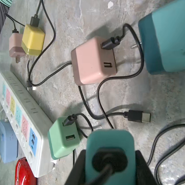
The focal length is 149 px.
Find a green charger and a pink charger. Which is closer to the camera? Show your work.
Green charger: pixel (64, 138), depth ~ 19.0 cm
Pink charger: pixel (93, 61), depth ~ 15.0 cm
Depths: 15.0 < 19.0
Answer: pink charger
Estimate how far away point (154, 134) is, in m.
0.13
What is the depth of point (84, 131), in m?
0.20
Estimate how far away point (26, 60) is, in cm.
34.3
